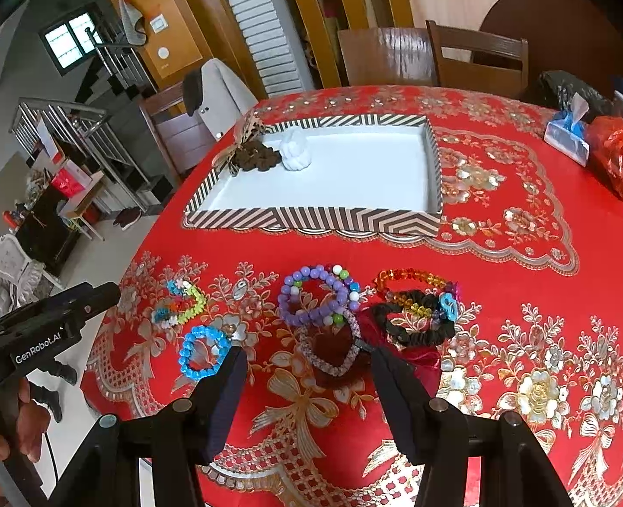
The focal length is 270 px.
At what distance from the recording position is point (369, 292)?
9.66 inches

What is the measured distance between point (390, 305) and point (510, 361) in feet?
0.412

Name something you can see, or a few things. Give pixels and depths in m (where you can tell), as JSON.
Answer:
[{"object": "black scrunchie", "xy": [415, 324], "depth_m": 0.215}, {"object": "pale beaded bracelet", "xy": [331, 346]}]

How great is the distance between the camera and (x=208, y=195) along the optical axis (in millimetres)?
388

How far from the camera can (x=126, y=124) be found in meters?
2.167

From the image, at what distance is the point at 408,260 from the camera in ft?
0.840

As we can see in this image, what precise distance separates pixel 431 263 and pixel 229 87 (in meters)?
0.927

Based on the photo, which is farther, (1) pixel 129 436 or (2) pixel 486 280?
(2) pixel 486 280

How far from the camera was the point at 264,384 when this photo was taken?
0.214m

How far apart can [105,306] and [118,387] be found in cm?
18.3

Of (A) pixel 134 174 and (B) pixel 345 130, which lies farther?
(A) pixel 134 174

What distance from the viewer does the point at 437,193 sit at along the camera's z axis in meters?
0.265

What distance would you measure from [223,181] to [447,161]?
350 millimetres

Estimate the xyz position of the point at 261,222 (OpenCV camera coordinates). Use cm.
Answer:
(-6.1, -3.8, 32.0)

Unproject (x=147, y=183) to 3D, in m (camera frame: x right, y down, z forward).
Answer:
(-1.443, -0.662, 1.994)

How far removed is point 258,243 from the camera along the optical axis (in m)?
0.320

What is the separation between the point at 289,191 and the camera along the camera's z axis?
36.4cm

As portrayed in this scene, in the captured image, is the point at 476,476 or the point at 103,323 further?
the point at 103,323
